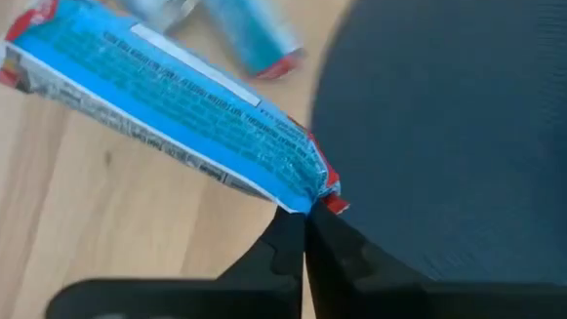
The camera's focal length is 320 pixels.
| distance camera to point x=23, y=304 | 19 cm |
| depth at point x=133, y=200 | 20 cm |
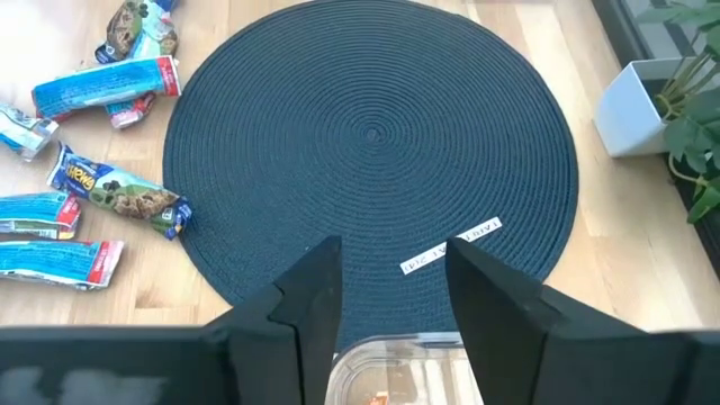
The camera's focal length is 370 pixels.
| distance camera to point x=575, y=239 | 32 cm |
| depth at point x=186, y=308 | 28 cm |
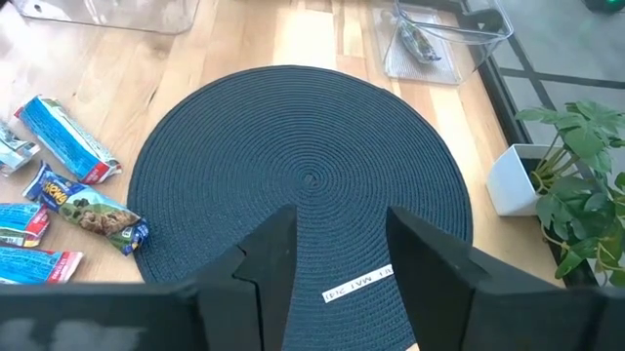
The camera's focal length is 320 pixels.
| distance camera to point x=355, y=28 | 53 cm |
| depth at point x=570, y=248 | 29 cm |
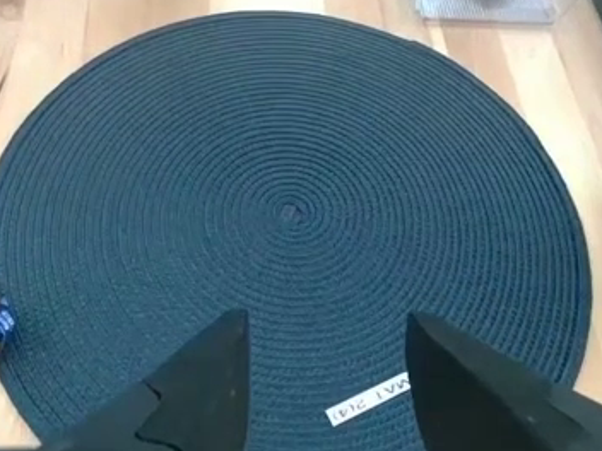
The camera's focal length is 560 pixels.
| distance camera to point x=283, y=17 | 45 cm |
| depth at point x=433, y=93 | 43 cm |
